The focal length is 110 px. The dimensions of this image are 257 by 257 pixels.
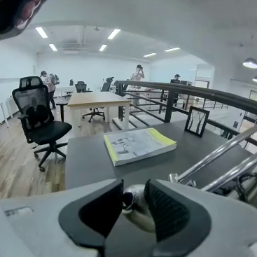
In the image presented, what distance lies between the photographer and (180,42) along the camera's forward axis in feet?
7.052

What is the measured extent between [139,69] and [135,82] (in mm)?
2326

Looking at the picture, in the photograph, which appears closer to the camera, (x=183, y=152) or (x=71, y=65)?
(x=183, y=152)

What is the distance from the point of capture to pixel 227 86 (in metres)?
4.088

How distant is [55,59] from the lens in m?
4.314

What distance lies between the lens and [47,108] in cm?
133.1

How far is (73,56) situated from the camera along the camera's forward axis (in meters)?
4.583

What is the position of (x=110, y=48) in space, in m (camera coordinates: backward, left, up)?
(-4.738, 1.025, 4.182)

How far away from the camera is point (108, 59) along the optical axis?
509.5cm

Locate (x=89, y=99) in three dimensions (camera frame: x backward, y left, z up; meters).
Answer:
(-1.418, 0.554, 0.410)

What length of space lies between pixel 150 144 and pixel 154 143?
0.019 meters

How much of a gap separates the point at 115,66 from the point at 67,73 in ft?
8.685

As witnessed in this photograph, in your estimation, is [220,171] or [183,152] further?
[183,152]

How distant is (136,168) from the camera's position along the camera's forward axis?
0.309m

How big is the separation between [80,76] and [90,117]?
374.4 centimetres

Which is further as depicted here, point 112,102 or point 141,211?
point 112,102

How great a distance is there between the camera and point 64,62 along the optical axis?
4570mm

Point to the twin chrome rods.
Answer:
[241, 157]
